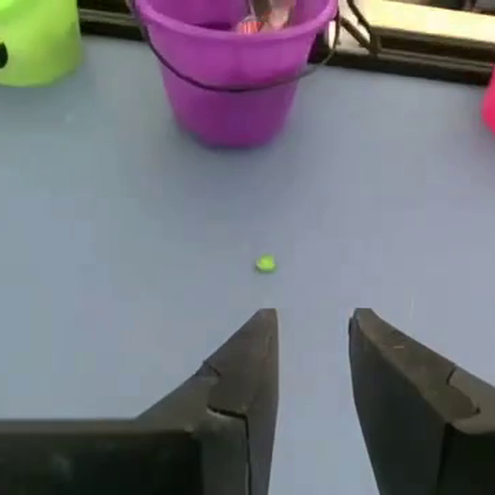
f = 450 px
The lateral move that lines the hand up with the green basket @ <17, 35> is 25 centimetres to the left.
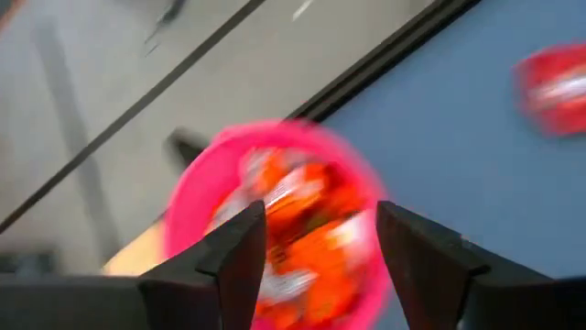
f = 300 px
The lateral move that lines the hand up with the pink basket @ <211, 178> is 7 centimetres to the left.
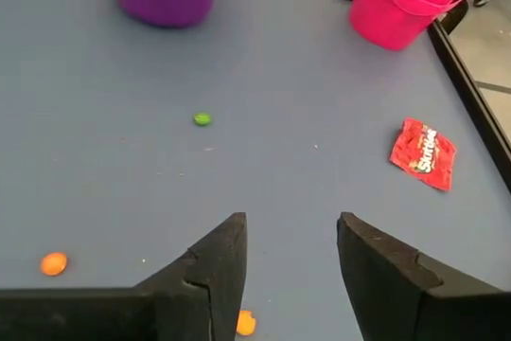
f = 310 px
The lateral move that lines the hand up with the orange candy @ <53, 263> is 15 centimetres to the left.
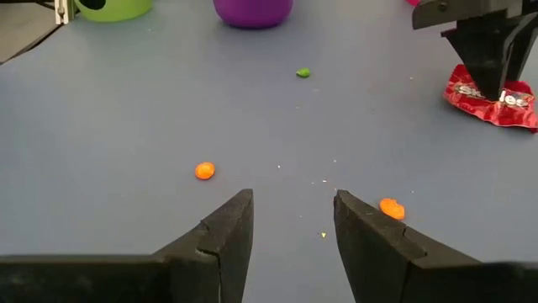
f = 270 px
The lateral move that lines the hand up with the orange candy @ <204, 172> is 6 centimetres to the left.
